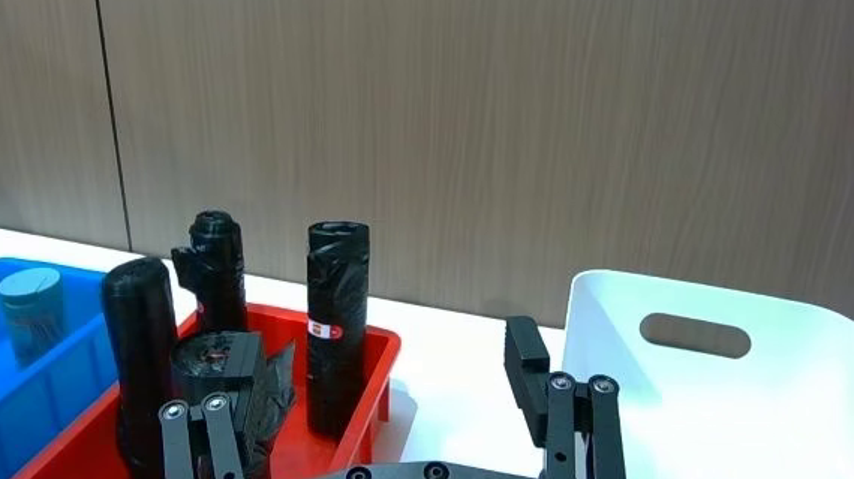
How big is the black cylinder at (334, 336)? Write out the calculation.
Real size ≈ 16.4 cm
Opposite edges: (331, 436), (339, 222)
Size in pixels = √((339 − 331)² + (436 − 222)²) = 214 px
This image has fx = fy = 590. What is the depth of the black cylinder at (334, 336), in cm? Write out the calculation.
Depth = focal length × real size ÷ size in pixels = 590 × 16.4 ÷ 214 = 45.2 cm
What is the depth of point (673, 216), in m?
0.532
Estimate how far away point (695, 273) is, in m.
0.542
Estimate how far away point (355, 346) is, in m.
0.439
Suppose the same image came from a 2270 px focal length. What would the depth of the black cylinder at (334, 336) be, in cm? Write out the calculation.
Depth = focal length × real size ÷ size in pixels = 2270 × 16.4 ÷ 214 = 174.0 cm
